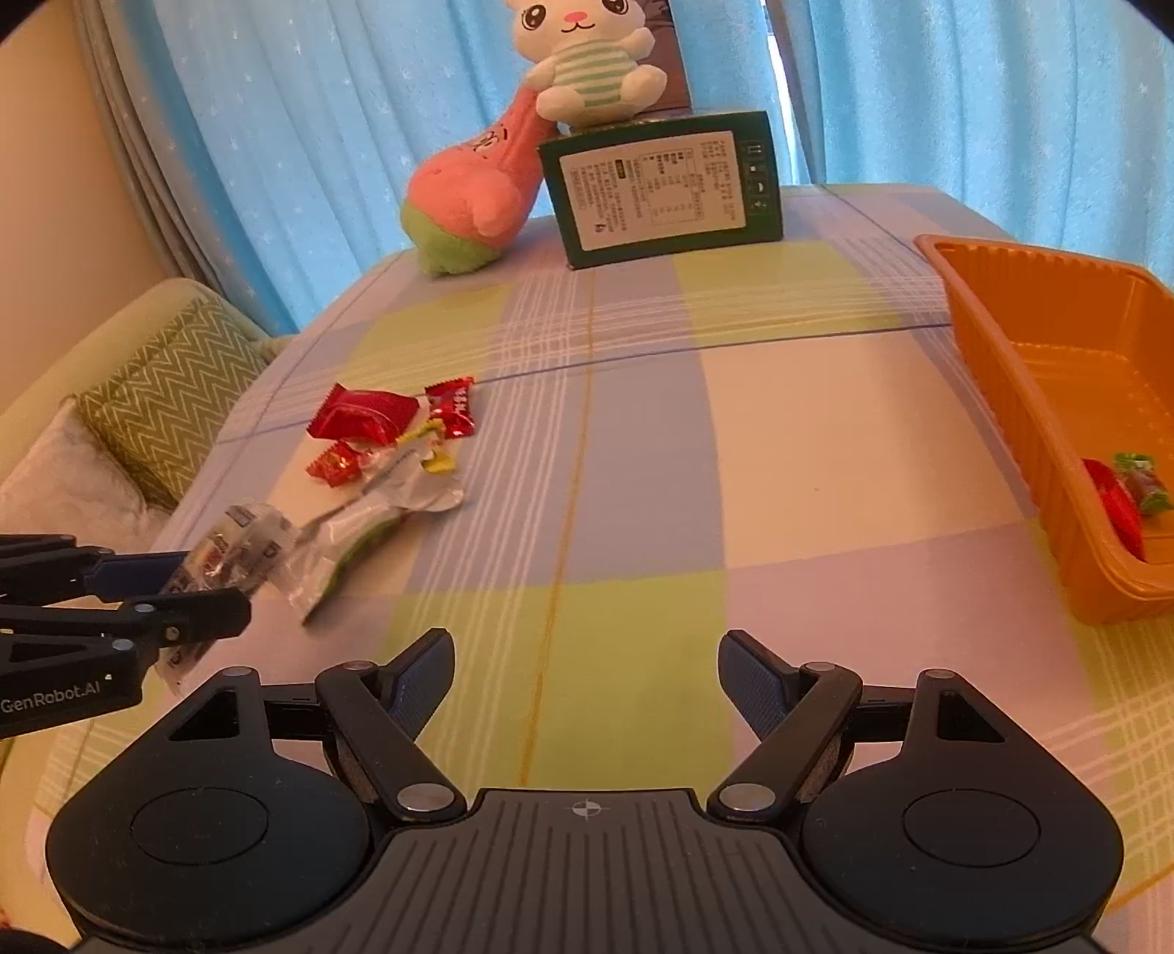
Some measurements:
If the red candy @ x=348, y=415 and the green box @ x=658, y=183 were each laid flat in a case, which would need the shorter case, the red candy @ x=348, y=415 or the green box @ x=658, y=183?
the red candy
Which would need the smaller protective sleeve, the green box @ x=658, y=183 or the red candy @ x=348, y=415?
the red candy
